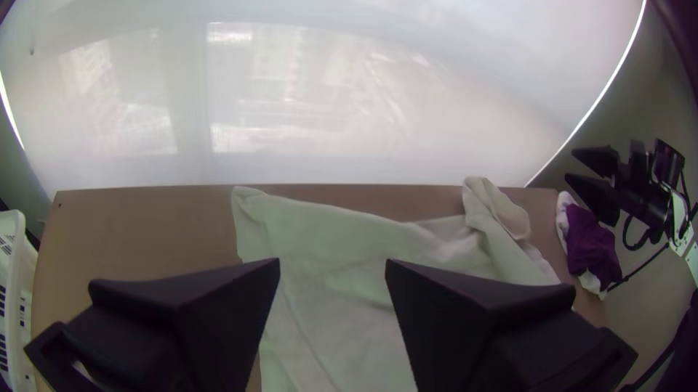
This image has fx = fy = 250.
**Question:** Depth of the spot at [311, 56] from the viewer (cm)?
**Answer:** Around 40.2 cm

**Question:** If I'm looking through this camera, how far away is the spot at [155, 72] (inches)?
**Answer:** Around 12.9 in

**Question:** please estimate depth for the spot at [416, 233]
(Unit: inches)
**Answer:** Around 12.7 in

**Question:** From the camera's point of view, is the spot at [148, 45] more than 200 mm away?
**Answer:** Yes

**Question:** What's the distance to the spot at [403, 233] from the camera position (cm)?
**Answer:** Around 31.8 cm

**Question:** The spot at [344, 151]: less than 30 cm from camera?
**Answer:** No

